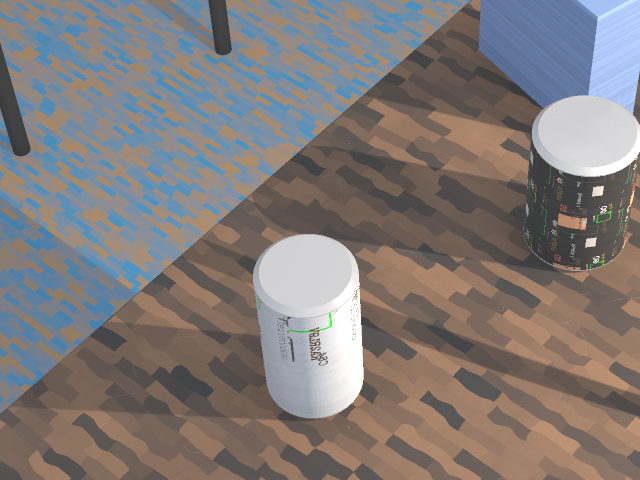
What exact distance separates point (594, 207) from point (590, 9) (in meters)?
0.15

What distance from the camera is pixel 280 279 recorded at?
3.127ft

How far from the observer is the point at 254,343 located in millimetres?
1073

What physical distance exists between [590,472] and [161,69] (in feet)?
5.51

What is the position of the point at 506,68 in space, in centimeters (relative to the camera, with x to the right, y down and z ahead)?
(14.7, -13.6, 121.8)

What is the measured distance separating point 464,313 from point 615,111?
0.571 ft

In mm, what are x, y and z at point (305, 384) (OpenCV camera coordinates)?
(-9, 93, 996)

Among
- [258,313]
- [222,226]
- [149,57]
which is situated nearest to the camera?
[258,313]

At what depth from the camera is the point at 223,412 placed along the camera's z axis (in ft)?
3.41

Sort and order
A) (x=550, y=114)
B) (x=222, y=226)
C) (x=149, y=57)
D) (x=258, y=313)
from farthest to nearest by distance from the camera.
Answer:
(x=149, y=57)
(x=222, y=226)
(x=550, y=114)
(x=258, y=313)

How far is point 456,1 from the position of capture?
2627 millimetres

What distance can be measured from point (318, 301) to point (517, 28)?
34.2 centimetres

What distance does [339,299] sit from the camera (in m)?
0.94

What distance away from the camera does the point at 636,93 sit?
1206 millimetres

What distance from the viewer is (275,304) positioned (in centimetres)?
94.3

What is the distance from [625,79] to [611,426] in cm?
27.8

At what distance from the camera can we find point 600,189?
3.367 ft

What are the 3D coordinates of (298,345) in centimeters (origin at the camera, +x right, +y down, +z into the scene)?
(-1.3, 6.6, 96.2)

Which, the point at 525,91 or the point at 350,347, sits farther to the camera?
the point at 525,91

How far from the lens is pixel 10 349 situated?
2212 mm

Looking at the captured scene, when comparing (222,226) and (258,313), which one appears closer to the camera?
(258,313)

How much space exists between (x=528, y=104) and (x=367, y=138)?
0.13 meters
